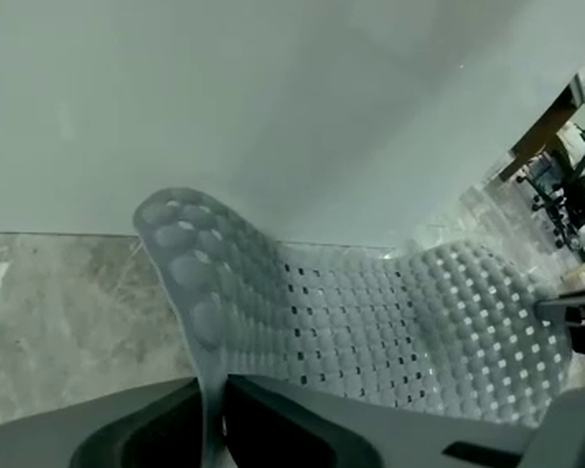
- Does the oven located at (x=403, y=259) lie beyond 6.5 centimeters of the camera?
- This photo doesn't show any oven.
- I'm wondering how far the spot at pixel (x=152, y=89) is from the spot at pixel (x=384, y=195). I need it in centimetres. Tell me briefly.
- Best guess: 29.2 centimeters.
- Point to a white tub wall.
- (x=182, y=33)
